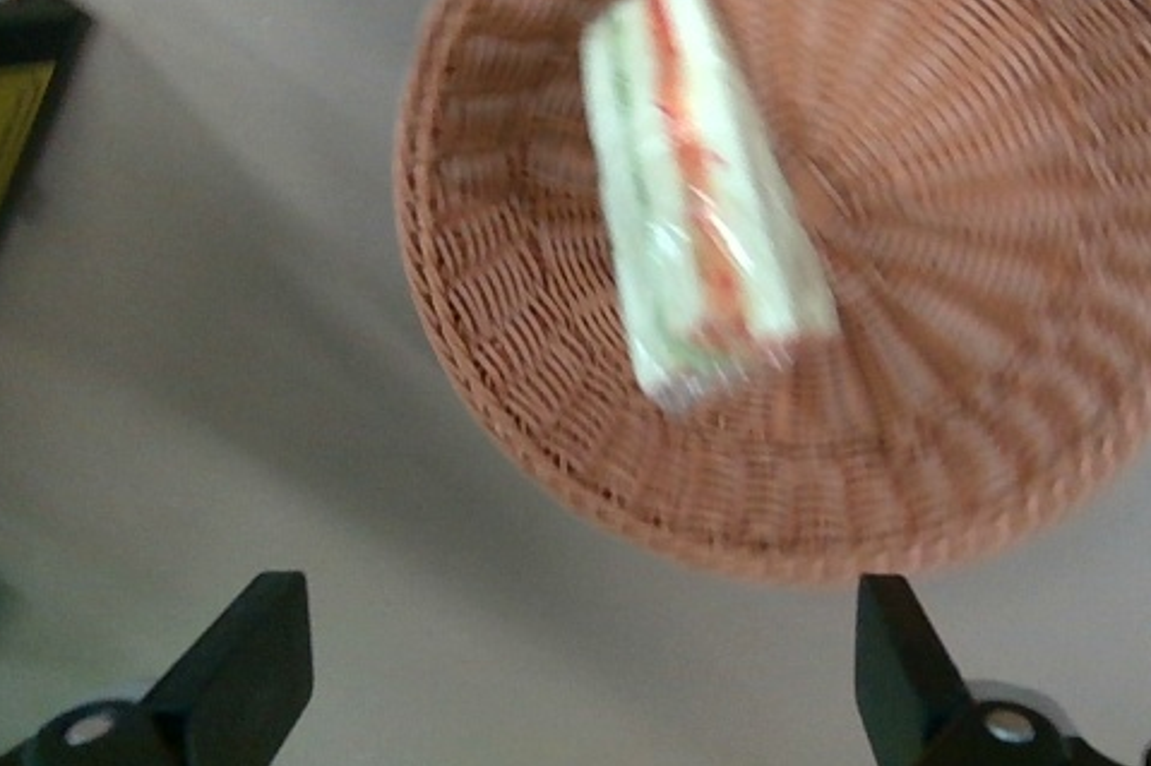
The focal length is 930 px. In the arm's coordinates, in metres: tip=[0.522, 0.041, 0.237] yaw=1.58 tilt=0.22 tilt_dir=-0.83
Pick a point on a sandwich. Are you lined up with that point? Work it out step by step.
Sandwich: pixel (702, 193)
Spot straight below the gripper: (681, 347)
Gap right in the image ≈ 0.003 m
Gap up in the image ≈ 0.039 m
Image right, in the arm's axes = (cos(yaw), sin(yaw)) = (cos(1.58), sin(1.58)) = (-0.009, 1.000)
Image up, in the arm's axes = (-sin(yaw), cos(yaw)) = (-1.000, -0.009)
Move = gap right × image right + gap up × image up = 0.003 × (-0.009, 1.000) + 0.039 × (-1.000, -0.009) = (-0.039, 0.003) m
Target = tip + move = (0.522, 0.041) + (-0.039, 0.003) = (0.483, 0.044) m
Length of the move = √((-0.039)² + 0.003²) = 0.039 m
Lined up (within 0.02 m)? 0.039 ≥ 0.02, so no
